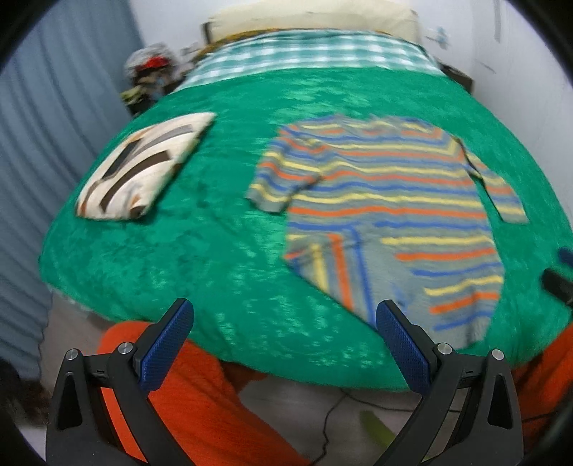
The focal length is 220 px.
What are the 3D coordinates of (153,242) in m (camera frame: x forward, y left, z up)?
(0.350, 0.228, -0.007)

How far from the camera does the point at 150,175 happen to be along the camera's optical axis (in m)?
0.386

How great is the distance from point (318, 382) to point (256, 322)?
0.347 feet

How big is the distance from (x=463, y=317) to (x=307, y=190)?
30.6cm

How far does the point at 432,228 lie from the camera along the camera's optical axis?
0.282 meters

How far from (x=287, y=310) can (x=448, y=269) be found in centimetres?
22.8

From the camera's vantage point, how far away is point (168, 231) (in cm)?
36.0

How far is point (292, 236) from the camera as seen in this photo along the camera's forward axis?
0.312 meters

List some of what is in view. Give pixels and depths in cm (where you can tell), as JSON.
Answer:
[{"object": "checked sheet", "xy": [308, 53], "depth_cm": 99.7}, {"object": "small striped shirt", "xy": [387, 215], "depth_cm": 30.9}, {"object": "green bedspread", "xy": [215, 232], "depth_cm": 34.2}, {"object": "cable", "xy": [325, 421]}]

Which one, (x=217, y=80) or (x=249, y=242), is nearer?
(x=249, y=242)

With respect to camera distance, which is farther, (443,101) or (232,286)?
(443,101)

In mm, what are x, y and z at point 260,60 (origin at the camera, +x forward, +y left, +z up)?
(1066, 139, 1114)

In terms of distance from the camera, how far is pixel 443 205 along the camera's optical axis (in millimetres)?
301

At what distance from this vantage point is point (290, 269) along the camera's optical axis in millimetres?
291

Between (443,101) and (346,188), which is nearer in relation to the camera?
(346,188)

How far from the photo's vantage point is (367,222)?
0.307m

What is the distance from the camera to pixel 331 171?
0.375 meters

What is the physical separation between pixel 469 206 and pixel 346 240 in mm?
252
